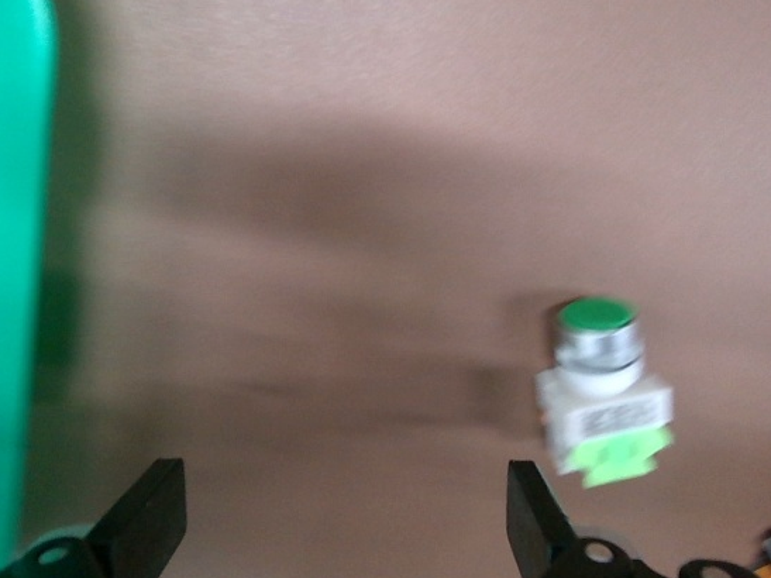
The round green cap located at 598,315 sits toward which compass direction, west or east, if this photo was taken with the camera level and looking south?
west

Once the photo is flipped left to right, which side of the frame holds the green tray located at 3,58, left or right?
right

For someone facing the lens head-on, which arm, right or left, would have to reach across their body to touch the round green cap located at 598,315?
right

